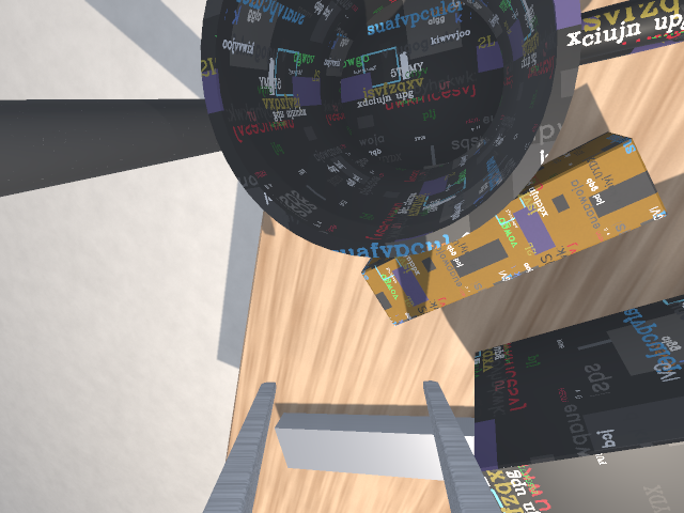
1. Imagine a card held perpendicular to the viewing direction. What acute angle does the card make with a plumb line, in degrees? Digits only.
63
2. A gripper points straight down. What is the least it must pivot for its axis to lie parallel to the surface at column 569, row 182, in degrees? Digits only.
90
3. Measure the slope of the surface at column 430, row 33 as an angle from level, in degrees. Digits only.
0
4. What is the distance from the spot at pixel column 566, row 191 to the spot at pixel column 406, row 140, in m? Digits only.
0.071
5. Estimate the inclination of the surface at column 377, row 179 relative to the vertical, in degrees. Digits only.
4
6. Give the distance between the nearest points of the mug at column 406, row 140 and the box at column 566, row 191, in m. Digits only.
0.015
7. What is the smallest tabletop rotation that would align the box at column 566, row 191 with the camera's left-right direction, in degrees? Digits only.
33
